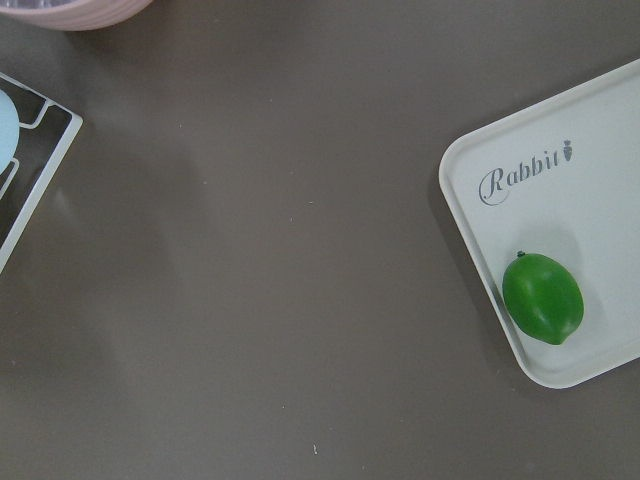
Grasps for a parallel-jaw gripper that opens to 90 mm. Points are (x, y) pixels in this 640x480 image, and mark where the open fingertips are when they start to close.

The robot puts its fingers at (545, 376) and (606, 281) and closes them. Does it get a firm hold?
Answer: No

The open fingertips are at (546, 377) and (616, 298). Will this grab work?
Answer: No

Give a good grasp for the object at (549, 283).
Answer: [[518, 348], [546, 243]]

